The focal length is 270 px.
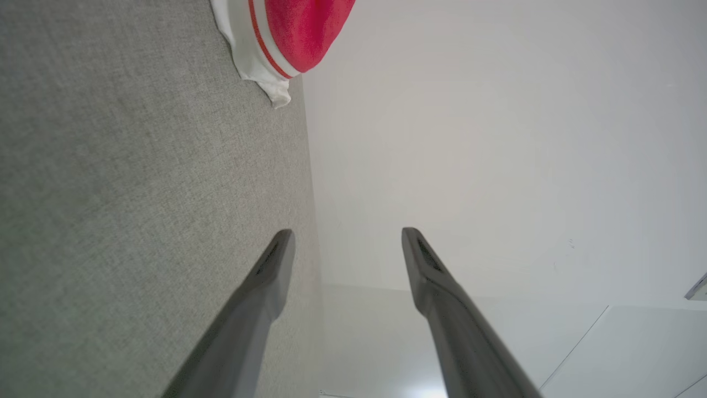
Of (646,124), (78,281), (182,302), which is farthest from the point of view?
(646,124)

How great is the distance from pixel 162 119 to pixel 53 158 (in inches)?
1.99

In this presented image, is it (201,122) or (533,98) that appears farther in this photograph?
(533,98)

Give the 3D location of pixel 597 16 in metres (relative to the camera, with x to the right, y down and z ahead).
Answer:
(0.359, -0.254, 0.370)

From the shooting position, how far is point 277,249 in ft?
0.302

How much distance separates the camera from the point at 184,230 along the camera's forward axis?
0.509 ft

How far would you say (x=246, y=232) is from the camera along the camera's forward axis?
0.218 m

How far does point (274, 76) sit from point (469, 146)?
42.6 cm

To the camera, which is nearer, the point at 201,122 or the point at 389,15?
the point at 201,122

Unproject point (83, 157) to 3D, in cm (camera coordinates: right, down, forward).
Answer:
(-10.5, -1.3, 10.2)

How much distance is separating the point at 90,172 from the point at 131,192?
0.020 m

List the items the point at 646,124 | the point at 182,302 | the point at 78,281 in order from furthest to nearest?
1. the point at 646,124
2. the point at 182,302
3. the point at 78,281

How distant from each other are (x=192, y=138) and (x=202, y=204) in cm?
4.0

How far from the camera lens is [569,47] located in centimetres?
39.5

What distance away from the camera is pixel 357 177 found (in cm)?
60.7

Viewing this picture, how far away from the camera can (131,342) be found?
0.130 m

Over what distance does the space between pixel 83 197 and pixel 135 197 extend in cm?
2.2

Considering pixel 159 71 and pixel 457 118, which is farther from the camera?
pixel 457 118

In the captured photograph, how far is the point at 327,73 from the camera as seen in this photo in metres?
0.503

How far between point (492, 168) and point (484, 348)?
0.525 metres

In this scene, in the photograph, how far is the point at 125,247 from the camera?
4.83 inches

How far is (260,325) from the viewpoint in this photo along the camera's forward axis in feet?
0.232

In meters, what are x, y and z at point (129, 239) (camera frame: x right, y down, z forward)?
(-0.104, 0.022, 0.124)
